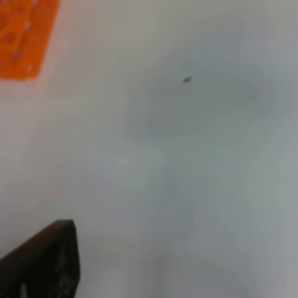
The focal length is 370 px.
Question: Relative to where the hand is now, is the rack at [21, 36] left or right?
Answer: Left

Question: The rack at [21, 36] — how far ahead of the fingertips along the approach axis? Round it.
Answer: 11 in

